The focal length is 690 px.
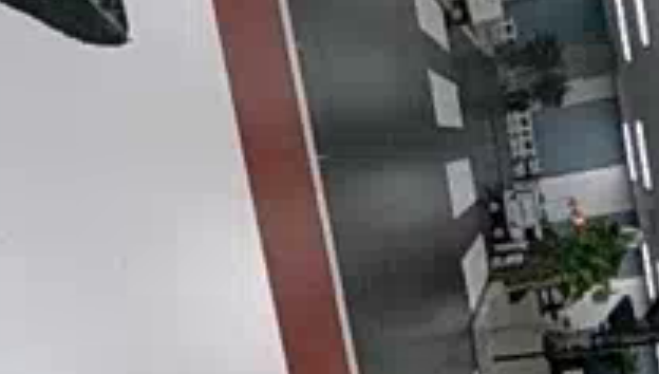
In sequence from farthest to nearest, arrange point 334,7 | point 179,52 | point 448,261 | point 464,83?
point 464,83
point 448,261
point 334,7
point 179,52

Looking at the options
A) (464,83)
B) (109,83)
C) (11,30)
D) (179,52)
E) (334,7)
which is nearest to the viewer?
(11,30)

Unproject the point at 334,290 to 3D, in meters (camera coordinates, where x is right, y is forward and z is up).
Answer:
(0.029, 3.225, -0.484)

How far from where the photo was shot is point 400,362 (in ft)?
13.21

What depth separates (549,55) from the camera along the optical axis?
10.32 meters

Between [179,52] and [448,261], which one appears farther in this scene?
[448,261]

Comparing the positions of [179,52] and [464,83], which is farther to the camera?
[464,83]

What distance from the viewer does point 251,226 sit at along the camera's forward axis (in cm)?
50.4

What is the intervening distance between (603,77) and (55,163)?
36.744 ft

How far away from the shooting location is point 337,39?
4005 millimetres

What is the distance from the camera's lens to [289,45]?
3246 millimetres

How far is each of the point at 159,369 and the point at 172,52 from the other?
0.20m

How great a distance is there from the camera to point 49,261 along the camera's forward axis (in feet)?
1.05

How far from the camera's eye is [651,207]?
33.312ft

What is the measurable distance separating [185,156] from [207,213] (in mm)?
40

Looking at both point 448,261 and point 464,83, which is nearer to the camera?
point 448,261

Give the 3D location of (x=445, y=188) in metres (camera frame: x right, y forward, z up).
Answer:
(1.098, 6.412, -0.017)

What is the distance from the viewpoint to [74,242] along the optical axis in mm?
339

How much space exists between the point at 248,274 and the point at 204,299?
0.199 feet

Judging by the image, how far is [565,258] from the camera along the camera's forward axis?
28.173 ft

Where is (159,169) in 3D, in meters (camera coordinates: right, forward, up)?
(-0.097, 0.413, 0.010)

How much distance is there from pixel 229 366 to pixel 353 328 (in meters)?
3.00

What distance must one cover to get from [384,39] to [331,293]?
8.305 ft
